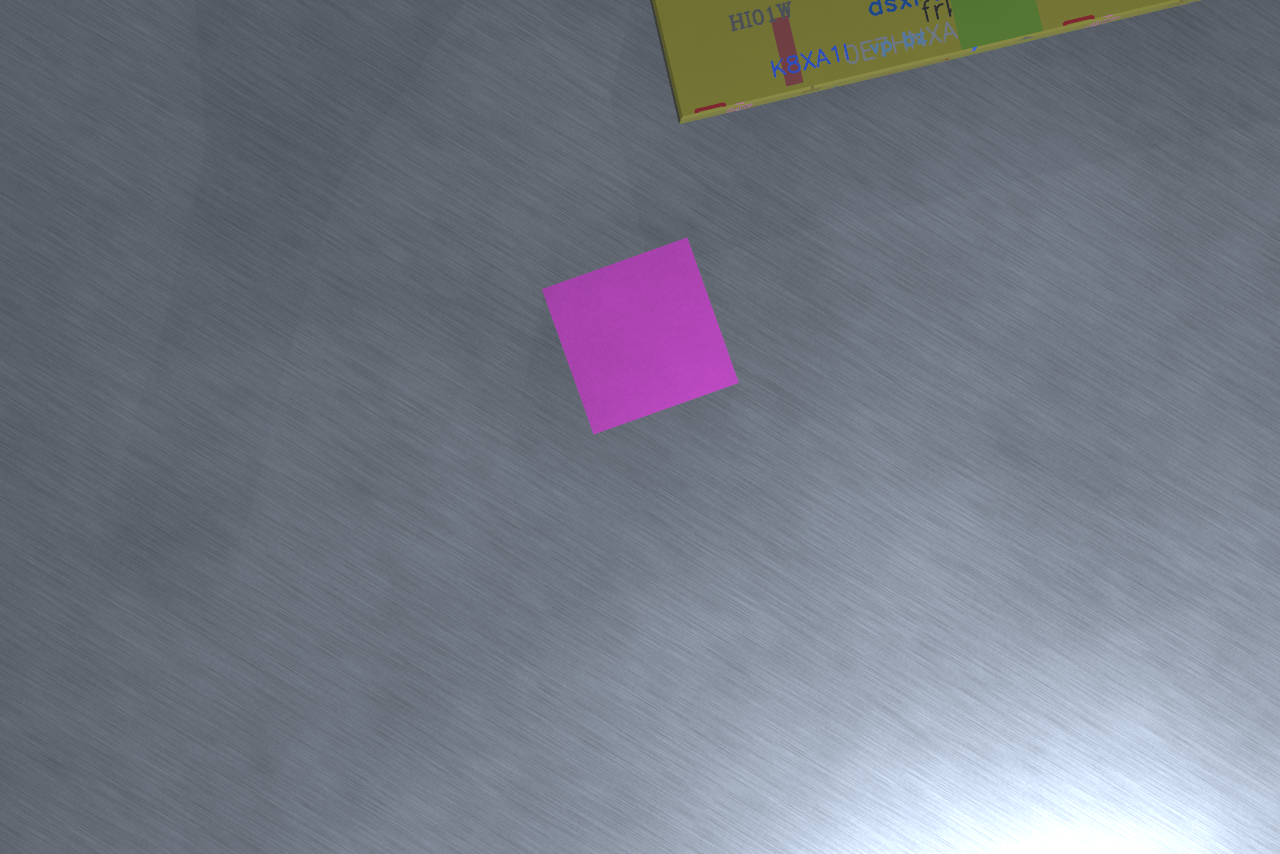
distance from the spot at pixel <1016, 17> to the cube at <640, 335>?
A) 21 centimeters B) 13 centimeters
B)
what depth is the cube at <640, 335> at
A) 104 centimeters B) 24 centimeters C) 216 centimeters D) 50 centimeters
A)
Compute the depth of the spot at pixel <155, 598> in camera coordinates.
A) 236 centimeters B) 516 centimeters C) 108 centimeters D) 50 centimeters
C)
